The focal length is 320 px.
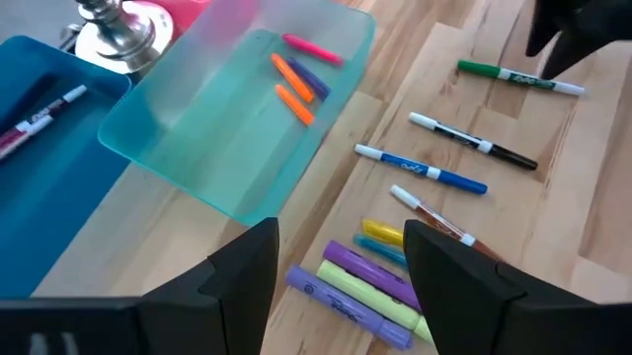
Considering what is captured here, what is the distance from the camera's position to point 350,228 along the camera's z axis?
0.32 metres

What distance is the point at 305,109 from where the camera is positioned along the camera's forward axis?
36.2 centimetres

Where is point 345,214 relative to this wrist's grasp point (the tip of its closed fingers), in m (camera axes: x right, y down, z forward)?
(0.017, 0.014, 0.211)

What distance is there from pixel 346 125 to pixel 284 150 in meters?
0.07

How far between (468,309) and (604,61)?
460 millimetres

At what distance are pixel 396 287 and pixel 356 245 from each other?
53mm

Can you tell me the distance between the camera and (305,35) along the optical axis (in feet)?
1.36

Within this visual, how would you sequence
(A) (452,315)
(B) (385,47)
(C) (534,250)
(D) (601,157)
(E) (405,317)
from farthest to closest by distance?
(B) (385,47), (D) (601,157), (C) (534,250), (E) (405,317), (A) (452,315)

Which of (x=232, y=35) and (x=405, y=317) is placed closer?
(x=405, y=317)

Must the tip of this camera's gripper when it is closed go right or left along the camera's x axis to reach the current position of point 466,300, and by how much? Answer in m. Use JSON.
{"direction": "right", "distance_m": 0.023}

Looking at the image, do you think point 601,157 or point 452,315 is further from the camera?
point 601,157

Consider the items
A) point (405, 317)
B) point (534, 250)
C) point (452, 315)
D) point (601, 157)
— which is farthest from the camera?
point (601, 157)

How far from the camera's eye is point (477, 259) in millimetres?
76

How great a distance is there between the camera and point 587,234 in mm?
297

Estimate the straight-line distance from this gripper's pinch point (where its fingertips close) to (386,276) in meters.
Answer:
0.19

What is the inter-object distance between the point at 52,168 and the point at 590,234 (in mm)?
570

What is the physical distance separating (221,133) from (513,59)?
0.36m

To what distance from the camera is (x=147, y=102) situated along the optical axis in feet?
1.10

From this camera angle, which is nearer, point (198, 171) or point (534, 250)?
point (534, 250)

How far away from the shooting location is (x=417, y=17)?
0.42m

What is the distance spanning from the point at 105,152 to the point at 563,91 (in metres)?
0.50

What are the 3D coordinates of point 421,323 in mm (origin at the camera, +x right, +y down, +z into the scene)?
(86, 119, 265)

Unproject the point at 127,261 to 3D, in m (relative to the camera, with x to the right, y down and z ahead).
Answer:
(-0.190, 0.081, 0.317)

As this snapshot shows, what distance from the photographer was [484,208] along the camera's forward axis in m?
0.31

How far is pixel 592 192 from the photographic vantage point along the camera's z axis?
31.1 cm

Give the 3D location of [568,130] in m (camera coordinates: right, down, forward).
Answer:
(0.269, -0.054, 0.340)

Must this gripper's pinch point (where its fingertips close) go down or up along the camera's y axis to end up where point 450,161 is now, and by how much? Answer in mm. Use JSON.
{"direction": "up", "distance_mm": 40}
